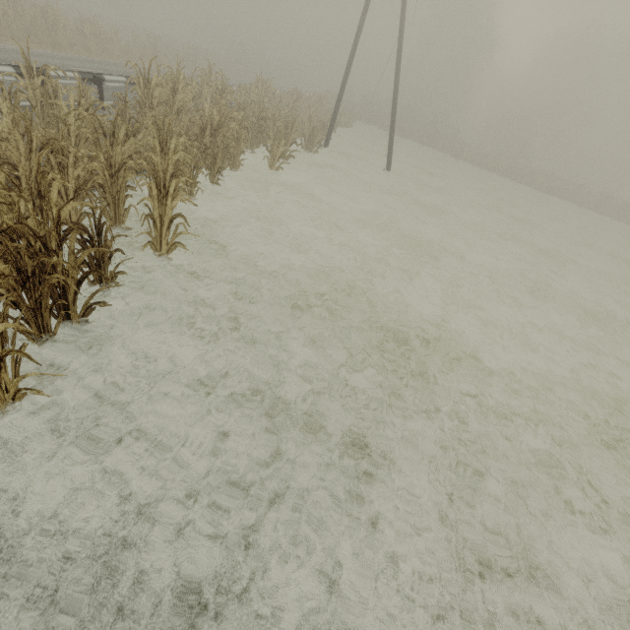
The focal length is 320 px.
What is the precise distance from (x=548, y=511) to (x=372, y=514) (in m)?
2.46

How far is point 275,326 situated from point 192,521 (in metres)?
2.92

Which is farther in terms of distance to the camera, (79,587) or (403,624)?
(403,624)

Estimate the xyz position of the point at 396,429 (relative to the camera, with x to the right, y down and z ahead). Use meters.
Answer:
(1.10, 1.55, 4.26)

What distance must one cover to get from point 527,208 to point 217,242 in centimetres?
2519

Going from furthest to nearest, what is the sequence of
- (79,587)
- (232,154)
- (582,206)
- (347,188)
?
(582,206) → (347,188) → (232,154) → (79,587)

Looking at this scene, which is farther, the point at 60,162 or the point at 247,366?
the point at 60,162

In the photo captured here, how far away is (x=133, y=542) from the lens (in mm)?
2568

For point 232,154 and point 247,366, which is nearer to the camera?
point 247,366

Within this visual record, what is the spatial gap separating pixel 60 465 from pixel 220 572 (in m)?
1.72

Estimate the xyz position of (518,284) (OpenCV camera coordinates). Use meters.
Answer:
(6.59, -0.97, 10.21)

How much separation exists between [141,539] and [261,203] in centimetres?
837

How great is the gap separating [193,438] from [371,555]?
6.93 feet

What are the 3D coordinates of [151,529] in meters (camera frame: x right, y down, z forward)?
(-1.39, 1.81, 2.67)

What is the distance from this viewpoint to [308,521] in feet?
10.1

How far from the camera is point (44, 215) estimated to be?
3.53 meters

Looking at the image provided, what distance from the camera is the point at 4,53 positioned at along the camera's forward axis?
454 inches

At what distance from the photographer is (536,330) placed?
8.00 meters

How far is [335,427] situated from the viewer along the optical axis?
400 centimetres

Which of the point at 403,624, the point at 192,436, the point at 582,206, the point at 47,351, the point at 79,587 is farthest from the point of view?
the point at 582,206

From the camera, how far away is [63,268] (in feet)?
9.99
